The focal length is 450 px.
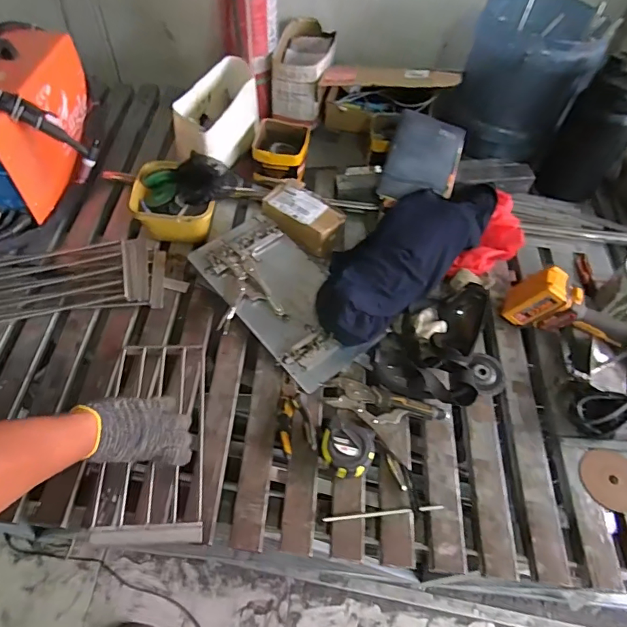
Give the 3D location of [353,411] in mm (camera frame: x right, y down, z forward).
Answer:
(68, 172, 787)

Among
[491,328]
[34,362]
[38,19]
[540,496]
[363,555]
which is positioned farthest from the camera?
[38,19]

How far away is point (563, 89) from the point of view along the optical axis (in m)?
1.058

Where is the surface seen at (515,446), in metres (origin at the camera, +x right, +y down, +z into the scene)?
(0.343, 0.229, 0.791)

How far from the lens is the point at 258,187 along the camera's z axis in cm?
111.7

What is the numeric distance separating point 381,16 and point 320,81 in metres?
0.265

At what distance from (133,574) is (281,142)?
4.366 ft

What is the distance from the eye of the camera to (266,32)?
42.16 inches

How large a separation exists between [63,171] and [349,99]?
766 millimetres

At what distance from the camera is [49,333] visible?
83.9cm

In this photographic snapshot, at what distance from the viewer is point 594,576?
26.32 inches

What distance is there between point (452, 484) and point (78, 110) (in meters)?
1.114

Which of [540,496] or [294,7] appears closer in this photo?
[540,496]

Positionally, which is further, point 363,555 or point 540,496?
point 540,496

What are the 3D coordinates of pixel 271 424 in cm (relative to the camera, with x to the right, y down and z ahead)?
(-7.5, 19.4, 77.1)

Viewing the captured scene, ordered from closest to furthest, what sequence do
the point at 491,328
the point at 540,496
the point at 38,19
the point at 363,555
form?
the point at 363,555 < the point at 540,496 < the point at 491,328 < the point at 38,19

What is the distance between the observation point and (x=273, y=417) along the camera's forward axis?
0.779 m

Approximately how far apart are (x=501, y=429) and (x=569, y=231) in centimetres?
53.1

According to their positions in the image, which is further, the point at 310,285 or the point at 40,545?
the point at 40,545

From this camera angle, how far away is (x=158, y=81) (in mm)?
1369

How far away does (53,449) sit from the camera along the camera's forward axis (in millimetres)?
475

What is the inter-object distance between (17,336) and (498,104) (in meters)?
1.132

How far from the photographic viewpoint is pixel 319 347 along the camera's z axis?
84.6 cm
